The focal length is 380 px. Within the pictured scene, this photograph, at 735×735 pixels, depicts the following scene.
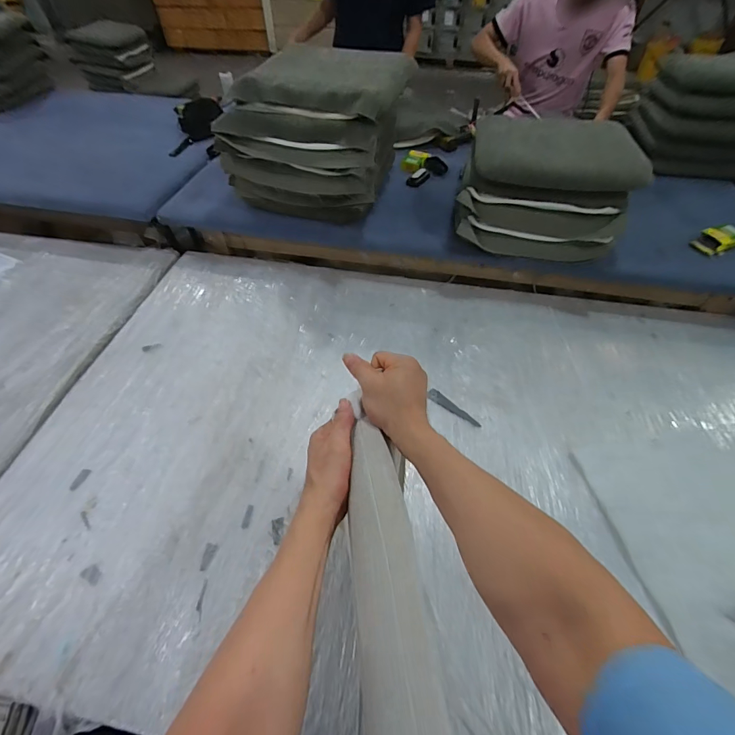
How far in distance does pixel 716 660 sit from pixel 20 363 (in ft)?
5.492

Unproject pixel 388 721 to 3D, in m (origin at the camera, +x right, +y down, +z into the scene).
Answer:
(0.016, 0.265, 0.288)

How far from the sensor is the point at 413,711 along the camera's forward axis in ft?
0.941

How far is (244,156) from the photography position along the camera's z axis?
3.683 feet

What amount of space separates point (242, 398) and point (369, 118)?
78.6cm

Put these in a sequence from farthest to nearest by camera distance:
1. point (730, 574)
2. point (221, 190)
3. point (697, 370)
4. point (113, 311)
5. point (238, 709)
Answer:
point (221, 190)
point (113, 311)
point (697, 370)
point (730, 574)
point (238, 709)

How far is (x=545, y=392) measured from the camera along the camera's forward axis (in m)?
1.000

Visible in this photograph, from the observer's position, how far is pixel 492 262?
3.999 feet

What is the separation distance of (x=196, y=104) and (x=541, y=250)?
151.6 centimetres

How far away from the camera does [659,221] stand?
127.2 centimetres

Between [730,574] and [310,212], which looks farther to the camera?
[310,212]

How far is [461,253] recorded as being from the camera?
121.9 centimetres

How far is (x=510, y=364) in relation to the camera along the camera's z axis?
1.050 metres

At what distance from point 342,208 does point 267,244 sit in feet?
1.153

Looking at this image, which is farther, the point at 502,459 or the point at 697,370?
the point at 697,370

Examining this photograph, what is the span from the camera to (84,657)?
0.679 metres

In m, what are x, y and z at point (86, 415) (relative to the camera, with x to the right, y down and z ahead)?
(-0.712, 0.121, 0.975)

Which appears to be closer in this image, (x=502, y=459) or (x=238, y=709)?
(x=238, y=709)

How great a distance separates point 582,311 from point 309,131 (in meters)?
0.940

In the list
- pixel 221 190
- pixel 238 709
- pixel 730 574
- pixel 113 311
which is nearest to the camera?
pixel 238 709

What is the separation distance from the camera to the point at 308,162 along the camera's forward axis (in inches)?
43.20

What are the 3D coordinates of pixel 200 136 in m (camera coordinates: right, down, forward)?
(-0.725, -1.001, 1.667)

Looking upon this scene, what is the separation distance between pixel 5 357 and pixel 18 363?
0.133 ft
